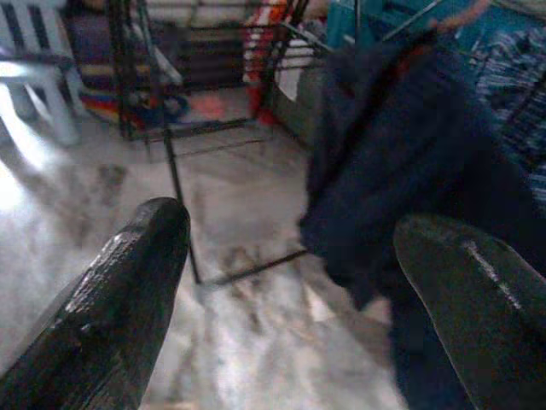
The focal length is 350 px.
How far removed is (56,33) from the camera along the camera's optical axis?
128.8 cm

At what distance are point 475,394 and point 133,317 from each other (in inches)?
2.78

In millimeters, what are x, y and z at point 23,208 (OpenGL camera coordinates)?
(-775, -16, -1059)

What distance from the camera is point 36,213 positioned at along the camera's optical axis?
3.447 ft

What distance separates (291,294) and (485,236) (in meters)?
0.903

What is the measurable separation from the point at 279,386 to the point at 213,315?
0.761 ft

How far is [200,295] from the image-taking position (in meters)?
0.910

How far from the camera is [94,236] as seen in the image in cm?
101.3

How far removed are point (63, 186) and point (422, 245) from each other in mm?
1300

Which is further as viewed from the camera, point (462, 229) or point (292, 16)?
point (292, 16)

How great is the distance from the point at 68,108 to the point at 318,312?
1136mm

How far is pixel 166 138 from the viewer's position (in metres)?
0.724

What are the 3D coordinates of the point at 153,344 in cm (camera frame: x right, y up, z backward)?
(-2.7, -3.1, -7.6)

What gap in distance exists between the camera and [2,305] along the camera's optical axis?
83.6cm

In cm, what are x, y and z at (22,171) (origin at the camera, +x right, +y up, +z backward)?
(-87.0, 11.2, -118.5)

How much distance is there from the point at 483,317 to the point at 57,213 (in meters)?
1.222

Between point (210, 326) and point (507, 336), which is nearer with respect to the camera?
point (507, 336)

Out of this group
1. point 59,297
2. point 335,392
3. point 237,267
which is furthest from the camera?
point 237,267

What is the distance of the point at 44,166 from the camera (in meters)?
1.216

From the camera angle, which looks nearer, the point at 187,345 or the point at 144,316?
the point at 144,316

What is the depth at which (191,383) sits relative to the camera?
29.53 inches

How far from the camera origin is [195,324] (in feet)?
2.793

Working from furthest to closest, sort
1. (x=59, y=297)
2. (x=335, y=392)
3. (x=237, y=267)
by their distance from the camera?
(x=237, y=267)
(x=335, y=392)
(x=59, y=297)
